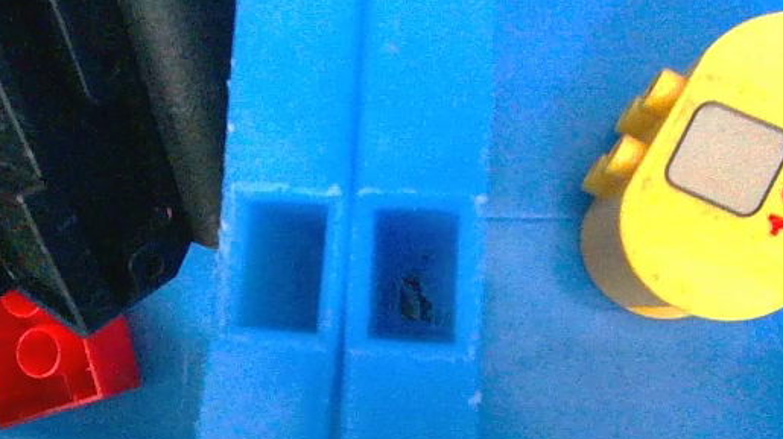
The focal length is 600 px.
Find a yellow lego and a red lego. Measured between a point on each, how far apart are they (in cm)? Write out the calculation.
Yellow lego: pixel (698, 228), depth ≈ 11.5 cm
Red lego: pixel (43, 369), depth ≈ 14.8 cm
Offset across the image ≈ 14.8 cm
Depth offset = 14.8 - 11.5 = 3.3 cm
Total distance = √(offset across the image² + depth offset²) = √(14.8² + 3.3²) = 15.2 cm
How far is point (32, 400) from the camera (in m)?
0.155
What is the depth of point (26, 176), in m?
0.071
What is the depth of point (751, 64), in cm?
11.4
